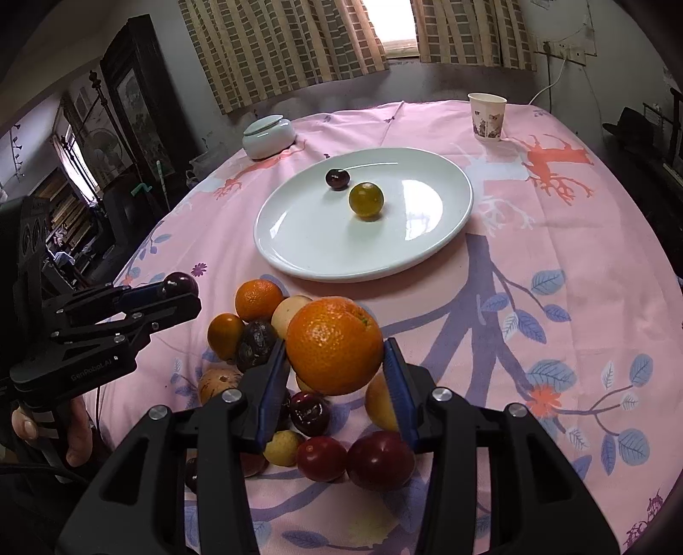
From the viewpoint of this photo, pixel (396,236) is 26.2cm away.
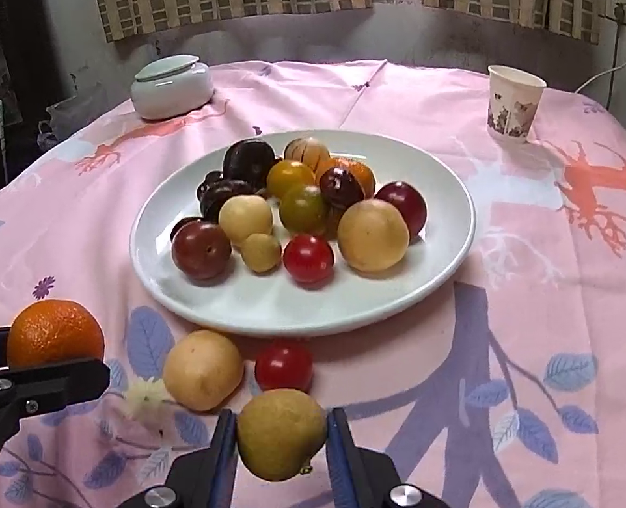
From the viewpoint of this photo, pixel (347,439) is 9.5cm away.
